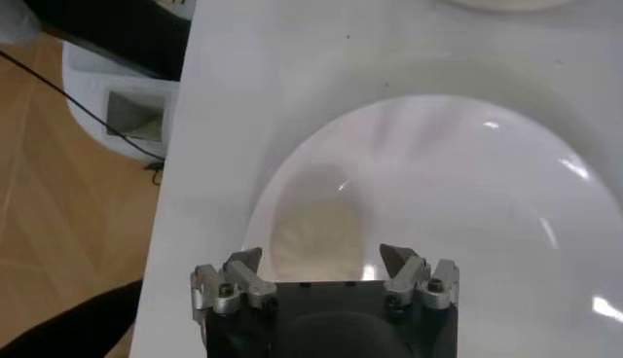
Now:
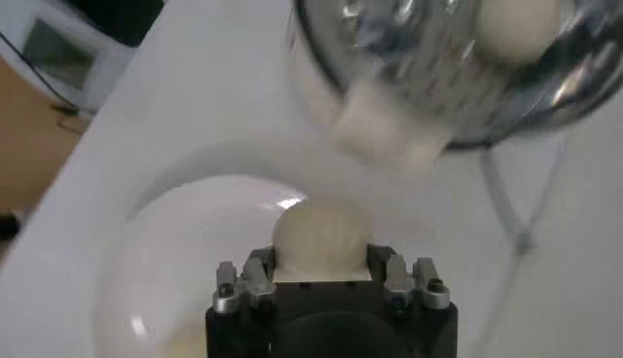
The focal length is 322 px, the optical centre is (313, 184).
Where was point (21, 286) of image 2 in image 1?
[164, 330]
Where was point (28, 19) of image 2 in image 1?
[104, 95]
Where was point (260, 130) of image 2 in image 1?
[368, 50]
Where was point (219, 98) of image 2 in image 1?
[303, 33]
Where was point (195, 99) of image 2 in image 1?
[275, 46]
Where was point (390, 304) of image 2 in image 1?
on the gripper
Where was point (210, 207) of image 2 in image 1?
[343, 165]
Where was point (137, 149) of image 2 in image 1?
[231, 130]
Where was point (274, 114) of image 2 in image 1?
[378, 23]
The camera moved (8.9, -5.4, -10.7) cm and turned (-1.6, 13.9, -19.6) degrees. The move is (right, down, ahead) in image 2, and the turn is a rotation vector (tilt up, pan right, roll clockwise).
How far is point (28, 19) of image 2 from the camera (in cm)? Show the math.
In image 1: (104, 95)
Lens distortion: small
With the camera's turn undone = (104, 95) rotated by (1.6, -13.9, 19.6) degrees = (25, -29)
Parallax in y = -29 - 19 = -48 px
Pixels from centre = -29 - 184 = -213 px
Depth = (focal length * move down - pixels from centre * move ahead) / parallax = (322 * (-5.4) - (-213) * (-10.7)) / (-48) = (-1738.8 - 2279.1) / (-48) = -4017.9 / (-48) = 83.7 cm
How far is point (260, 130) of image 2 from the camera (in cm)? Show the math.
In image 1: (368, 50)
Lens distortion: small
With the camera's turn undone = (368, 50) rotated by (1.6, -13.9, 19.6) degrees = (334, 56)
Parallax in x = 334 - 260 = 74 px
Pixels from centre = 334 - 313 = 21 px
Depth = (focal length * move right - pixels from centre * move ahead) / parallax = (322 * 8.9 - 21 * (-10.7)) / 74 = (2865.8 - (-224.7)) / 74 = 3090.5 / 74 = 41.8 cm
